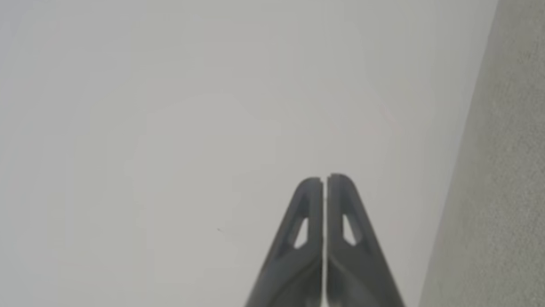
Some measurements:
The distance from the camera to pixel (491, 202) is 329 millimetres.
For pixel (500, 244) versus pixel (542, 173), closer to the camera is pixel (542, 173).
The distance from the camera to pixel (479, 208) is 353 millimetres.
The actual distance between pixel (479, 208) and pixel (502, 111) is close to 87 millimetres.
